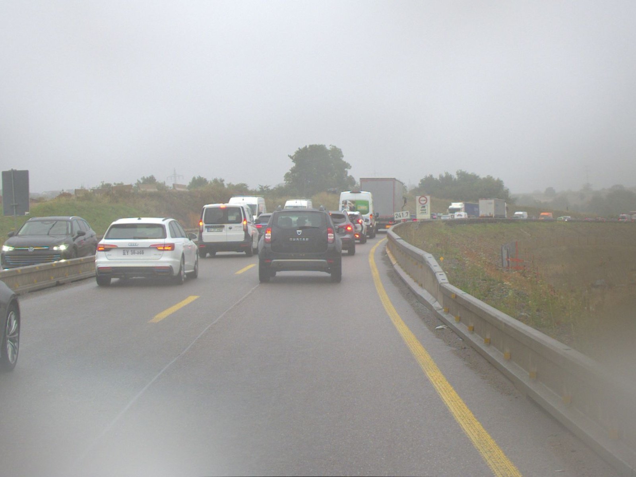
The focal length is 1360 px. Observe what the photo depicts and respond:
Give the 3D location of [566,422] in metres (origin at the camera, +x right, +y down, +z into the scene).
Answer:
(1.73, 1.27, 9.52)

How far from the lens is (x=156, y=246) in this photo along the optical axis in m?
27.2

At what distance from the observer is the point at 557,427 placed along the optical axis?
9.63 meters

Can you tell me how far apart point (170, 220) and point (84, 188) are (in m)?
1.84

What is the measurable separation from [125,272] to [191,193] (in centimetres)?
205

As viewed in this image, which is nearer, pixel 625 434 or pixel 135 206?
pixel 625 434

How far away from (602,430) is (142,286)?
65.0 ft

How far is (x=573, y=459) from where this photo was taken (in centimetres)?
836

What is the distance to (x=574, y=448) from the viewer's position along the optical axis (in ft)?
26.5

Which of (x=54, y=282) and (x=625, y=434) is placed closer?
(x=625, y=434)

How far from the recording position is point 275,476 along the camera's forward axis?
7.97m

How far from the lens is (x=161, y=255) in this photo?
89.1 ft

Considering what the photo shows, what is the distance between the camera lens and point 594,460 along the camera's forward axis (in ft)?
27.0

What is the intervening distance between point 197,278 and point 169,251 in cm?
78

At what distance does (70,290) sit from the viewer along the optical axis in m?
27.0

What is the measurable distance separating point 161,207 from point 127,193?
0.74 metres

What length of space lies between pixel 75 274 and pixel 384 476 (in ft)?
73.7

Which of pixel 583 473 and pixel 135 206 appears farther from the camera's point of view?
pixel 135 206

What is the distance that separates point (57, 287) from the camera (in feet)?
89.8

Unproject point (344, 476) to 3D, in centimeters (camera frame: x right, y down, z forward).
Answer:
(16, 139, 802)

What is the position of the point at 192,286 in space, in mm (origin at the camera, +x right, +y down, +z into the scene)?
(-2551, 964, 27666)

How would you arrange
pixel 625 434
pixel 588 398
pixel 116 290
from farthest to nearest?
1. pixel 116 290
2. pixel 588 398
3. pixel 625 434

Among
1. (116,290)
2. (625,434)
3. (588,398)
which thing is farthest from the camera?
(116,290)
